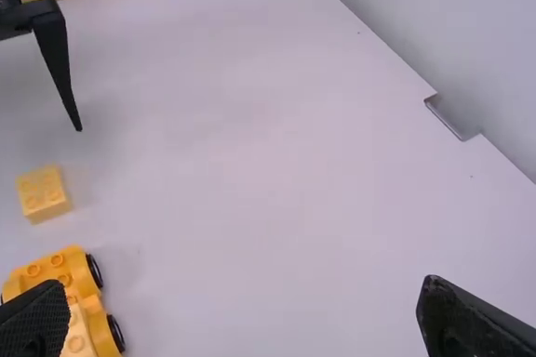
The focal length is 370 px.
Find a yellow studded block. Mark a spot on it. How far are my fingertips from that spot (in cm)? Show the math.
Where the fingertips would meet: pixel (242, 298), depth ~ 9.5 cm
Yellow studded block: pixel (43, 195), depth ~ 28.8 cm
Ahead = object depth - fingertip depth = 28.8 - 9.5 = 19.3 cm
Right of the fingertips ~ -15.6 cm
Down from the fingertips ~ -1.1 cm
Total distance = sqrt(ahead**2 + right**2 + down**2) = sqrt(19.3**2 + (-15.6)**2 + (-1.1)**2) = 24.8 cm
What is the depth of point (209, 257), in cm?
29.7
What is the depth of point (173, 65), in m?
0.406
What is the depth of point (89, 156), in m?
0.334
